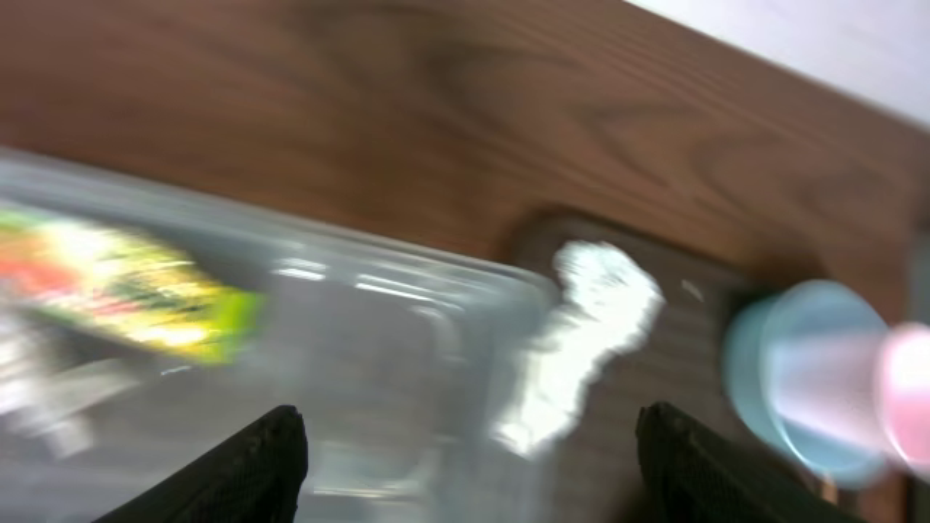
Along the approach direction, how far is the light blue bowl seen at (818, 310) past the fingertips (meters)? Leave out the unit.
0.200

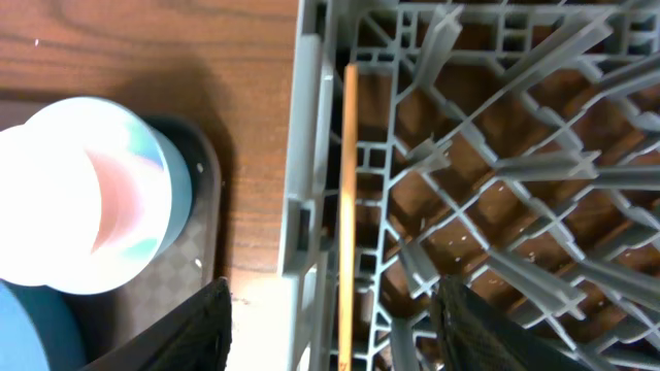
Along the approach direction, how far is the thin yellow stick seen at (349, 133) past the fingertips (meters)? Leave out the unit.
0.068

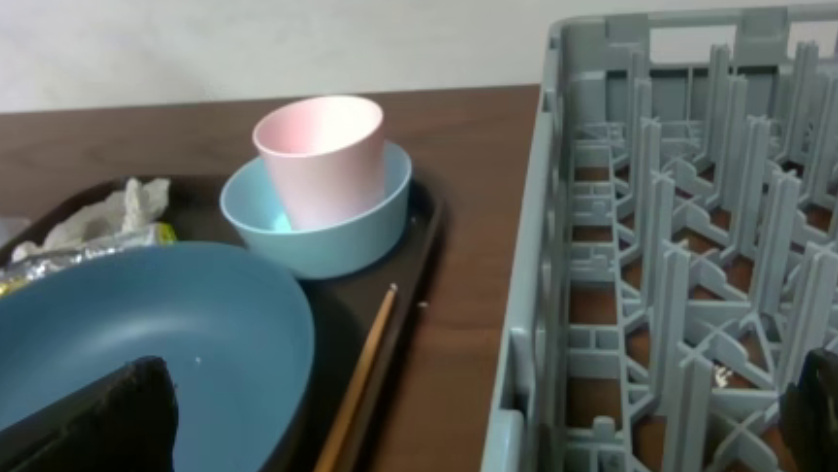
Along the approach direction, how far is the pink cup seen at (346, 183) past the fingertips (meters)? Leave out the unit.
0.249

